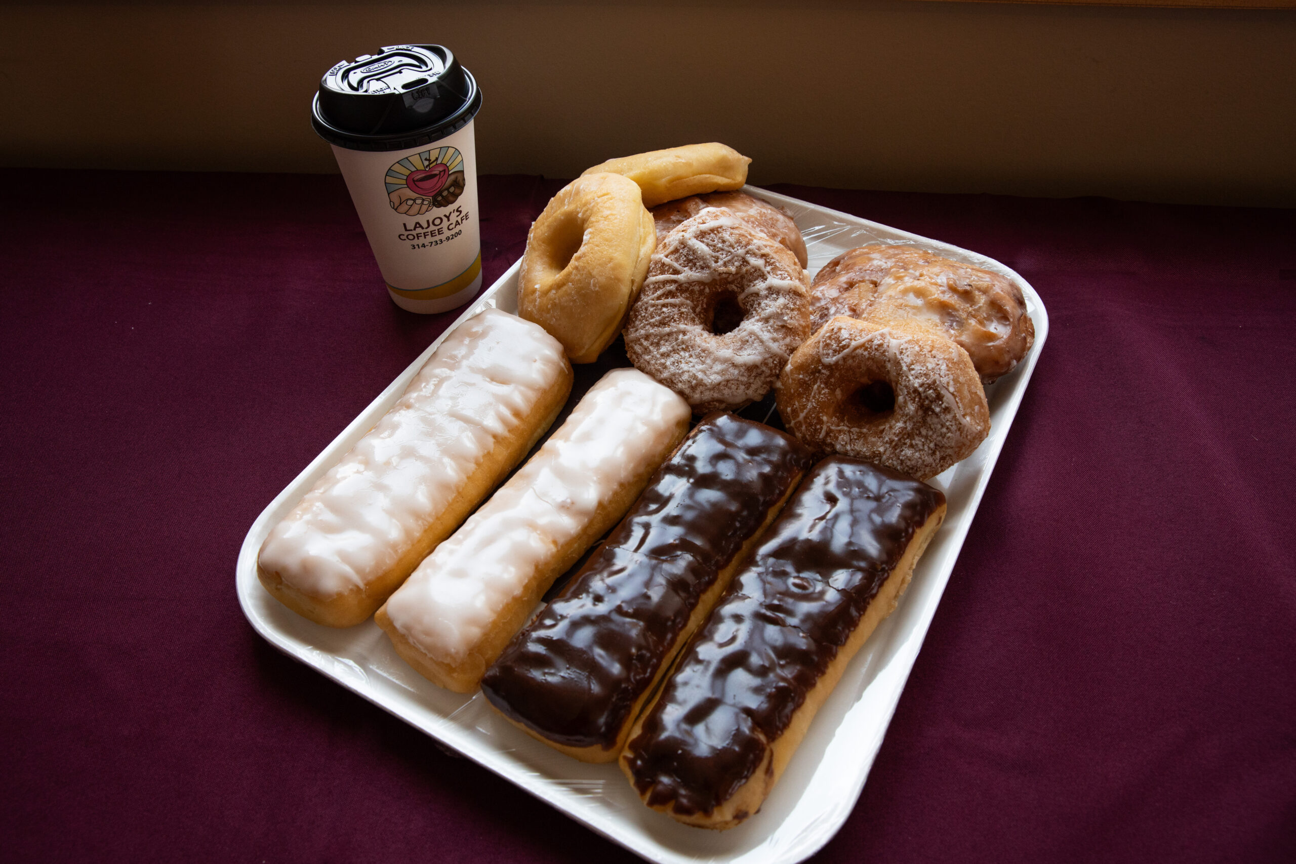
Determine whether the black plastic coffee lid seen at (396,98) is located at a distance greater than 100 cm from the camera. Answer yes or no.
No.
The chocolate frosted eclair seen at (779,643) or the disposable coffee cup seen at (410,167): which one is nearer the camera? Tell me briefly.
The chocolate frosted eclair, I think.
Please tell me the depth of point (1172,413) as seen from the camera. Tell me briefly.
Point (1172,413) sits about 59.7 cm away.
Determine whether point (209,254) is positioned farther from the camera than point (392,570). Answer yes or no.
Yes.
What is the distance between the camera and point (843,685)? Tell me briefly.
Point (843,685) sits about 46.7 cm away.
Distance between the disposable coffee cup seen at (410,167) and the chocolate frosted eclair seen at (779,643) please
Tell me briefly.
roughly 31.2 cm
